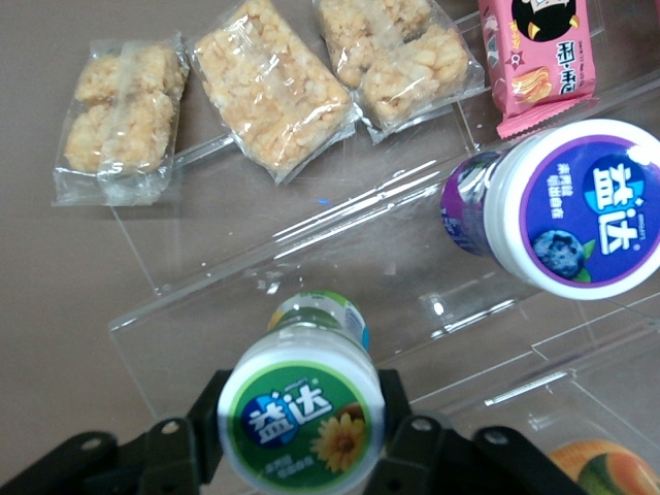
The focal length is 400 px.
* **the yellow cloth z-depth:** Yellow cloth not found
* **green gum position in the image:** (302, 418)
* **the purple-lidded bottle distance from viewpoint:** 4.6 inches
